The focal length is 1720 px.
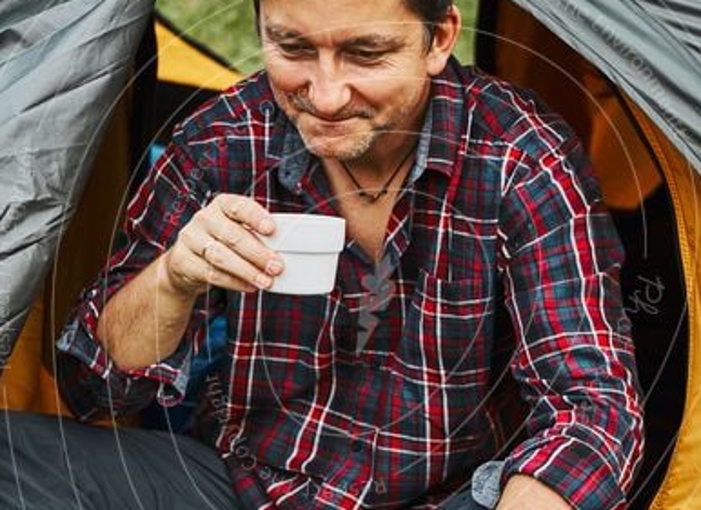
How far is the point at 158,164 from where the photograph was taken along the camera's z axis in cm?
220

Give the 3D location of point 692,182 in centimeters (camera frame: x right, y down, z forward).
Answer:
(40, -9, 202)

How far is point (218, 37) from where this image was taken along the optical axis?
13.5 feet

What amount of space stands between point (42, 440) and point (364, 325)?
43 centimetres

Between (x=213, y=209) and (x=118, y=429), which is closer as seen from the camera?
(x=213, y=209)

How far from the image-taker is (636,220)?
103 inches

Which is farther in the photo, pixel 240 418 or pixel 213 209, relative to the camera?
pixel 240 418

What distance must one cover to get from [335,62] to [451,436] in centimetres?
51

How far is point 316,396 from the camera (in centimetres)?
221

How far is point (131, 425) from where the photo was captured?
2.54m

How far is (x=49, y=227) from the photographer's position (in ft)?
6.36

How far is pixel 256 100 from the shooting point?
2.22m

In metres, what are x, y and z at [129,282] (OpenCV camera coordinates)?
(-0.27, 0.03, 2.08)

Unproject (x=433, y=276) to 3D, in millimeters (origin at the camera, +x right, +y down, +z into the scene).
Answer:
(103, 27, 2140)

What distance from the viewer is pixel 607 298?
2.06m

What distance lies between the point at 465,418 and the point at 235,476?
0.32 m

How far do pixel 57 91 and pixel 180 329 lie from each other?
0.31 metres

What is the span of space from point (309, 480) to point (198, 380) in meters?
0.26

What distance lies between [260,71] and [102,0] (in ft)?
1.07

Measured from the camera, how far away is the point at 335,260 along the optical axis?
1850 mm
